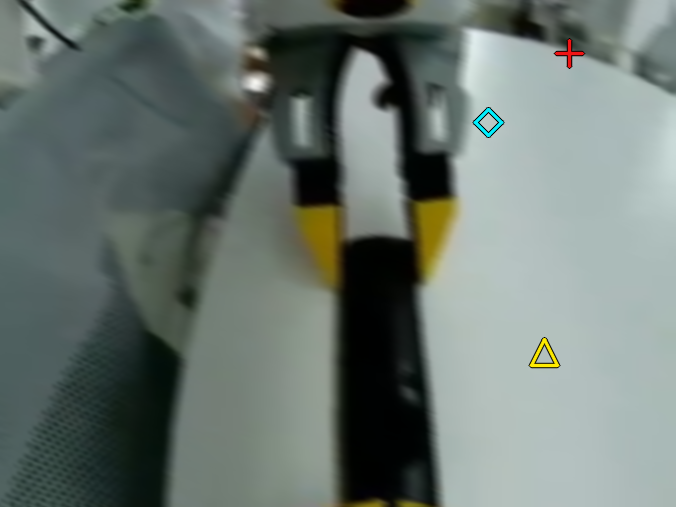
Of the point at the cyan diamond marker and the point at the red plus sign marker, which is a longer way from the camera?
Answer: The point at the red plus sign marker.
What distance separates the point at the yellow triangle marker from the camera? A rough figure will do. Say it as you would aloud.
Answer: Six inches.
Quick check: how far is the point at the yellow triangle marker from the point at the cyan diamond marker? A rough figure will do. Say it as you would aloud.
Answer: Ten inches.
